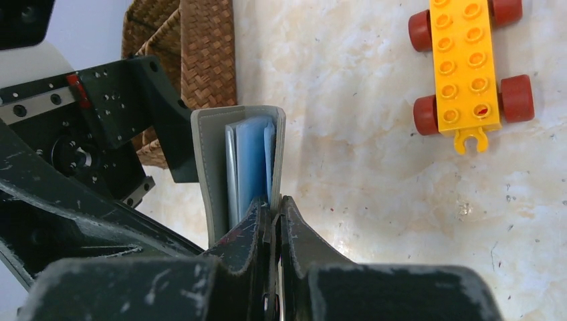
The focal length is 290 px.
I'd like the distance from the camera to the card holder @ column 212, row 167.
About 13.9 centimetres.

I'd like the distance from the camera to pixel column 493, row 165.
About 18.3 centimetres.

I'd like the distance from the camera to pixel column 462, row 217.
About 19.1 centimetres.

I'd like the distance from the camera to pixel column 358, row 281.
About 3.3 centimetres.

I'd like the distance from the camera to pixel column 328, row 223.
About 25.9 centimetres.

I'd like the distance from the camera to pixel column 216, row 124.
About 14.1 centimetres.

